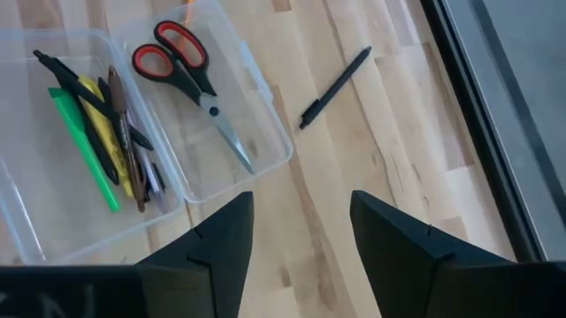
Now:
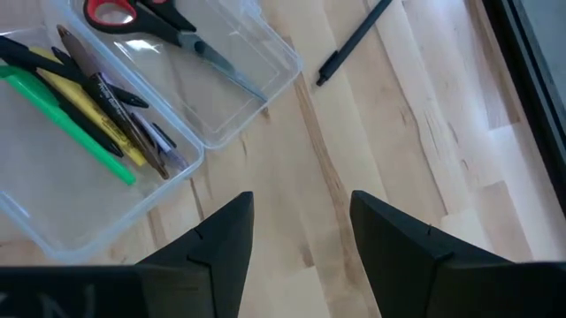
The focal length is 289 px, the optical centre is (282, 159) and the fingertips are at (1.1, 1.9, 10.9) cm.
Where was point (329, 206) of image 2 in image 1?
[306, 234]
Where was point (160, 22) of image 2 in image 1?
[190, 81]
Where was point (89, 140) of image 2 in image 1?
[97, 164]
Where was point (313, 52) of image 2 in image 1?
[297, 99]
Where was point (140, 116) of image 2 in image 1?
[144, 155]
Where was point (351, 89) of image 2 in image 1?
[329, 132]
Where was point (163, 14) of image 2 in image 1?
[194, 75]
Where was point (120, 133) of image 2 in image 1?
[123, 166]
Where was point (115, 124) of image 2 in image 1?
[122, 157]
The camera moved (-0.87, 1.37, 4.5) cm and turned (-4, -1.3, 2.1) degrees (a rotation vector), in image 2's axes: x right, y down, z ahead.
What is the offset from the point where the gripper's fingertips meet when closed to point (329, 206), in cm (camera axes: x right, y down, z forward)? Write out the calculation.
Same point in image 1: (306, 234)
Lens distortion: small
Corrected for the turn = (306, 234) rotated by (4, 1.3, -2.1) degrees = (315, 212)
Parallax in x = 315 - 329 = -14 px
Pixels from centre = 315 - 282 = 33 px
Depth = (focal length · move right - pixels from centre · move ahead) / parallax = (289 · (-0.87) - 33 · 4.5) / (-14) = (-251.43 - 148.5) / (-14) = -399.93 / (-14) = 28.6 cm
Right of the camera = (x - centre x) · depth / focal length = (329 - 282) · 28.6 / 289 = 4.7 cm
Down from the camera = (y - centre y) · depth / focal length = (206 - 159) · 28.6 / 289 = 4.7 cm
From the fingertips = (right, down, depth) - fingertips = (4.7, 4.7, 28.6) - (1.1, 1.9, 10.9) = (3.6, 2.8, 17.7) cm
Between the fingers? no
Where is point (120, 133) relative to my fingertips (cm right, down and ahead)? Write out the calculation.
Same point in image 1: (123, 166)
Lens distortion: small
Corrected for the turn = (123, 166) rotated by (4, 1.3, -2.1) degrees = (131, 151)
Parallax in y = 151 - 133 = 18 px
Pixels from centre = 151 - 159 = -8 px
Depth = (focal length · move down - pixels from centre · move ahead) / parallax = (289 · 1.37 - (-8) · 4.5) / 18 = (395.93 - (-36)) / 18 = 431.93 / 18 = 24.0 cm
Right of the camera ≈ -13.6 cm
Down from the camera ≈ -2.2 cm
From the fingertips = (right, down, depth) - fingertips = (-13.6, -2.2, 24.0) - (1.1, 1.9, 10.9) = (-14.7, -4.1, 13.1) cm
Between the fingers? no
